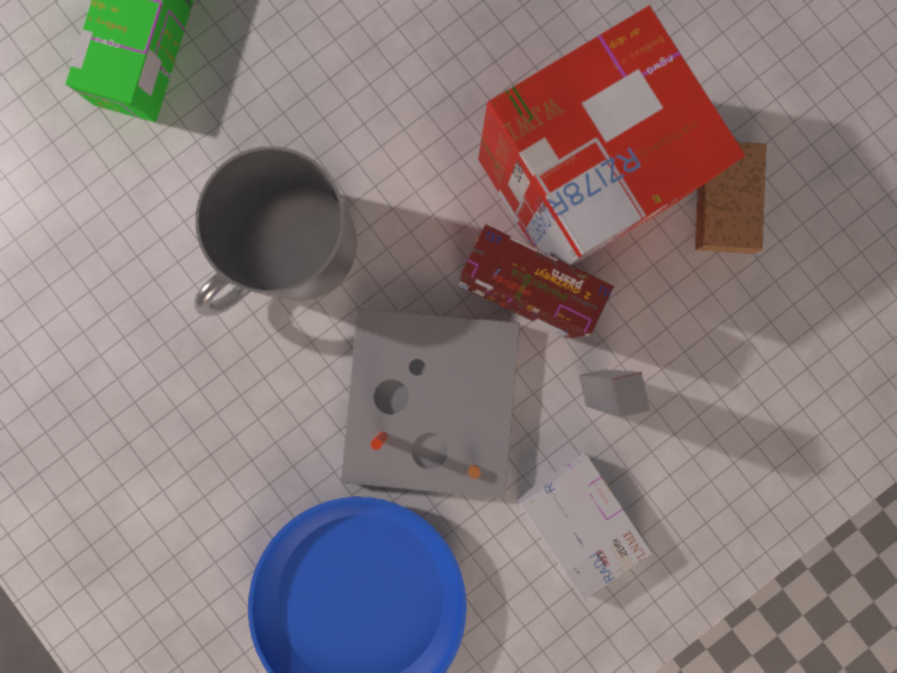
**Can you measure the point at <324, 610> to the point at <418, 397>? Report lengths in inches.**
6.5 inches.

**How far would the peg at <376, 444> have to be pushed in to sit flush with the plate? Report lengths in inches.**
1.4 inches.

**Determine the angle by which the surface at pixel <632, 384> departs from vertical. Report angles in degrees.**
90 deg.

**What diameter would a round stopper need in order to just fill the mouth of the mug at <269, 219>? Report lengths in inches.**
3.4 inches.

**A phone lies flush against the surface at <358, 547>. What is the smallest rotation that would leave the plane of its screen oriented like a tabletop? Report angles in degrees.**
0 deg.

